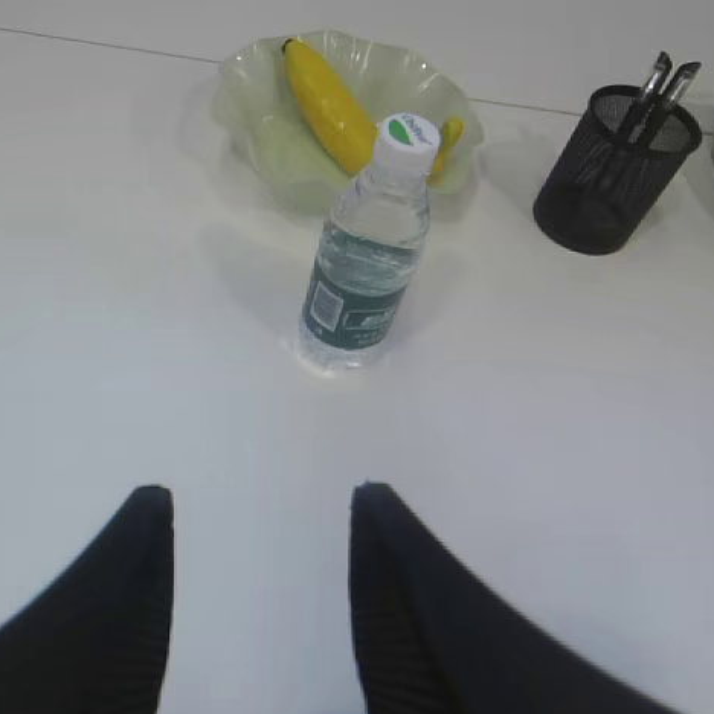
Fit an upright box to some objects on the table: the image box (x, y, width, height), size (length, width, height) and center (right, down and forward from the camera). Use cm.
1. clear plastic water bottle: [298, 113, 143, 261]; [4.6, 4.3, 17.7]; [0.4, -5.1, 44.8] cm

